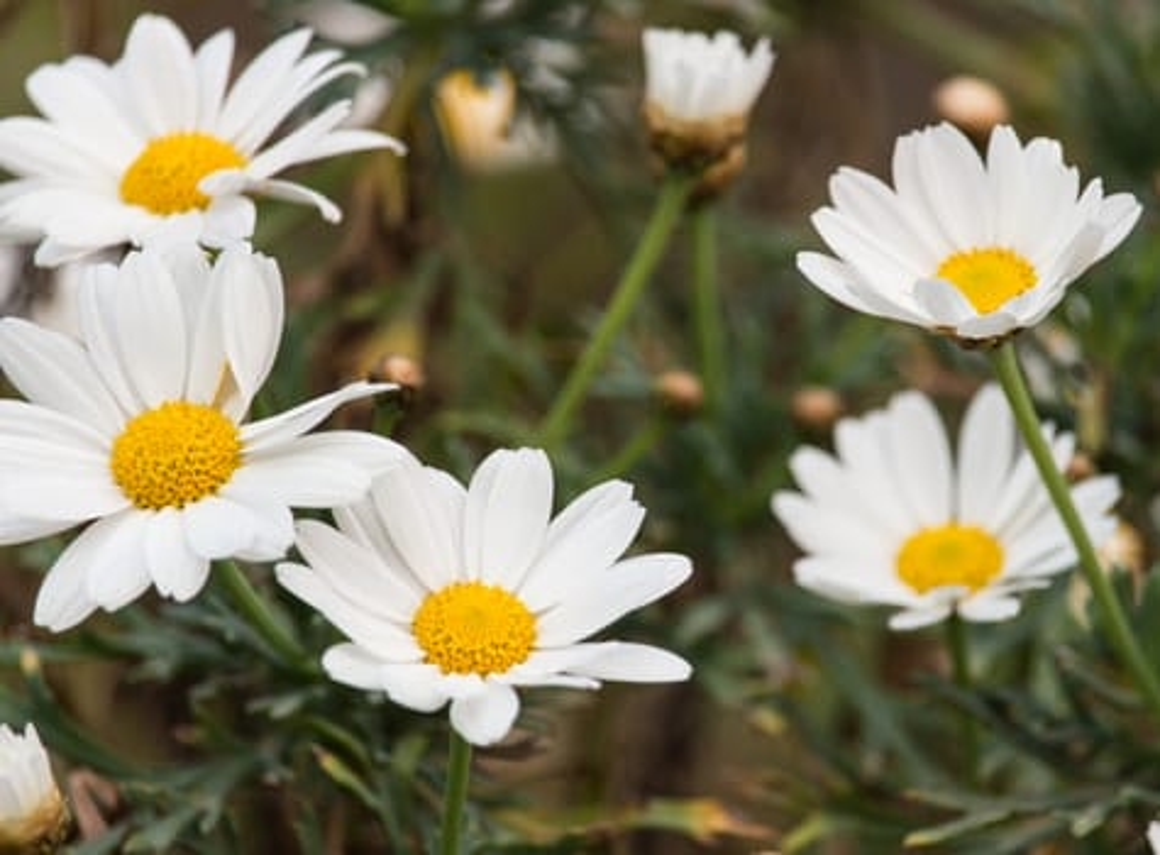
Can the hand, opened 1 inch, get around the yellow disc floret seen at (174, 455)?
Yes

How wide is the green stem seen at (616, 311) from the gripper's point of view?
0.1 inches

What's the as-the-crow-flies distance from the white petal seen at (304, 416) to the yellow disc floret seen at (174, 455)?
0.7 inches

